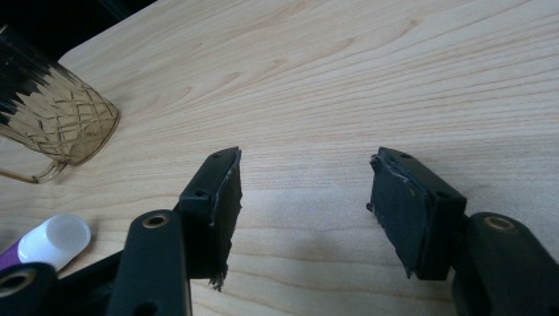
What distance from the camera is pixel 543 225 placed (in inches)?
3.19

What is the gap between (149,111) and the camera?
249 mm

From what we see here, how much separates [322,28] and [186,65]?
137mm

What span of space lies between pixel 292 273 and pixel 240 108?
0.360 feet

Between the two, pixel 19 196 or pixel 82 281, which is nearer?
pixel 82 281

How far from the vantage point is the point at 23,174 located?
0.330 metres

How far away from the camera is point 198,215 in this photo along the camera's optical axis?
2.71 inches

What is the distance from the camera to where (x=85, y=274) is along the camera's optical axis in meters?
0.061

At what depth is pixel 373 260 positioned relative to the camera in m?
0.098

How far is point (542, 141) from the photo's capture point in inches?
3.63

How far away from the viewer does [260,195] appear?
5.43 inches

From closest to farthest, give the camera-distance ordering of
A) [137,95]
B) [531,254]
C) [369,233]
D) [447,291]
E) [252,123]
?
1. [531,254]
2. [447,291]
3. [369,233]
4. [252,123]
5. [137,95]

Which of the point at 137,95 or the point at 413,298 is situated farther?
the point at 137,95

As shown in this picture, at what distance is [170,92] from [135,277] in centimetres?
22.4

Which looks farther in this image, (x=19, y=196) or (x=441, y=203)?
(x=19, y=196)

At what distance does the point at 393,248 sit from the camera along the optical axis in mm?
97

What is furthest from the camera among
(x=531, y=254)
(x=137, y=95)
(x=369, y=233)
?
(x=137, y=95)

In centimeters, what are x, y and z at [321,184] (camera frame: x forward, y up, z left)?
(12.4, -1.2, -1.8)

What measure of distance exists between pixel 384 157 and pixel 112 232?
173 millimetres

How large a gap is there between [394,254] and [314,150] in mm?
58

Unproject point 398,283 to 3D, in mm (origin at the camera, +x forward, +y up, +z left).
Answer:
(91, -40, -38)

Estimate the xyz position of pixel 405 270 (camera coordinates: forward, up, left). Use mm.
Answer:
(92, -36, -41)
